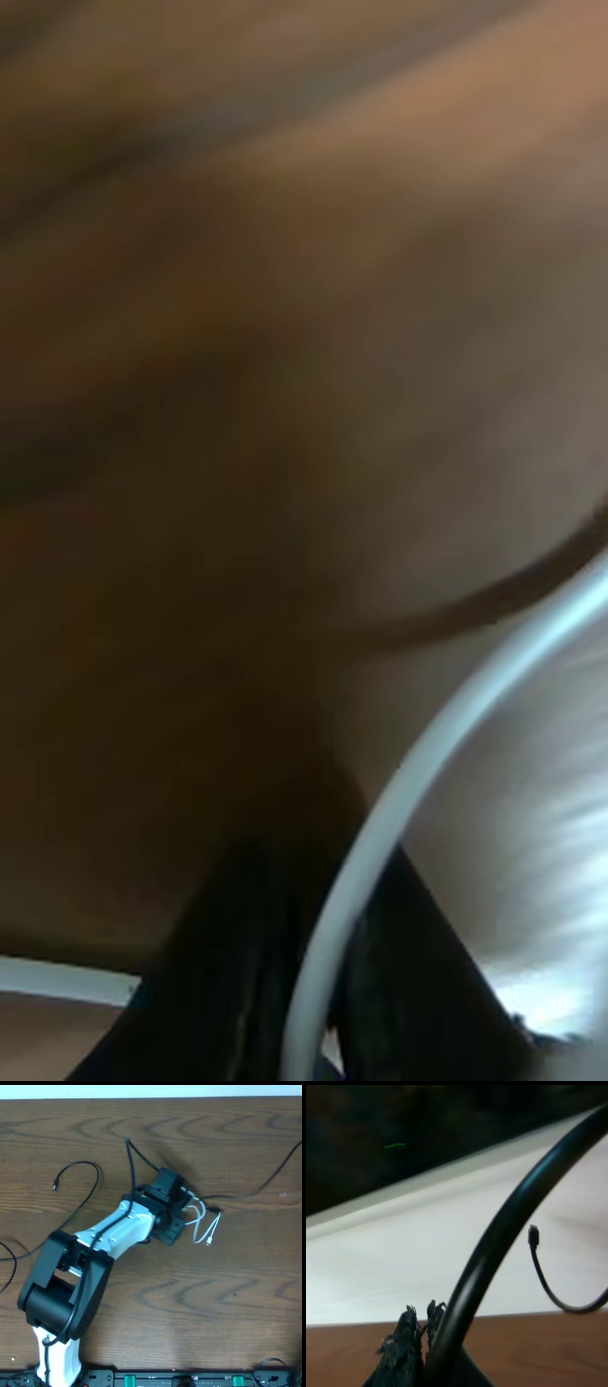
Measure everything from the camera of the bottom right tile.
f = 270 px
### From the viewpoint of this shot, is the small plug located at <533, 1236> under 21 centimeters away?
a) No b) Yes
a)

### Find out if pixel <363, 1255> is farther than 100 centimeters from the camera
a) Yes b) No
b)

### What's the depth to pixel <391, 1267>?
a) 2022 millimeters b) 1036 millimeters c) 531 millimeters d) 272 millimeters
c)

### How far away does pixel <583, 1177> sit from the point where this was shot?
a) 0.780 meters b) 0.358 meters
b)

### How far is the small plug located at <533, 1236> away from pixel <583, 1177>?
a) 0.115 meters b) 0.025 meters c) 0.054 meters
a)

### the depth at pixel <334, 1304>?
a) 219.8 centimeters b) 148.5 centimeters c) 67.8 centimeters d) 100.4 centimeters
c)

